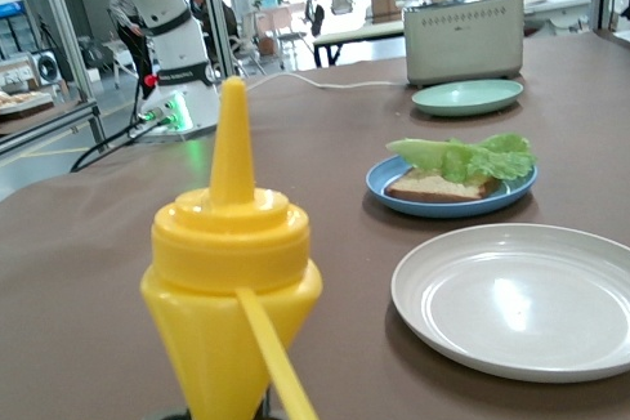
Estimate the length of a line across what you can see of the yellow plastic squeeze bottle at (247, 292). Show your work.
Real size ≈ 4.0 cm
Endpoints: (155, 319), (318, 272)
Size in the image = √((318 − 155)² + (319 − 272)²) = 170 px
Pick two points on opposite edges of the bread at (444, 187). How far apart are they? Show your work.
Real size ≈ 11.4 cm
Endpoints: (391, 182), (490, 193)
Size in the image = √((490 − 391)² + (193 − 182)²) = 100 px
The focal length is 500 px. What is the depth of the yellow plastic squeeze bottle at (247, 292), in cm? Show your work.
Distance = focal length × real size / size in the image = 500 × 4.0 / 170 = 11.8 cm
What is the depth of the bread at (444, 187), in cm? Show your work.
Distance = focal length × real size / size in the image = 500 × 11.4 / 100 = 57.0 cm
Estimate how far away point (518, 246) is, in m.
0.453
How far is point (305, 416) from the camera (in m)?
0.091
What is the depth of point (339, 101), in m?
1.195
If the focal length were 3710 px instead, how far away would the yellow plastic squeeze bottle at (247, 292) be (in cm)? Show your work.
Distance = focal length × real size / size in the image = 3710 × 4.0 / 170 = 87.3 cm
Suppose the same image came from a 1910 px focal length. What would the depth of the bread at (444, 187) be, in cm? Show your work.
Distance = focal length × real size / size in the image = 1910 × 11.4 / 100 = 217.7 cm
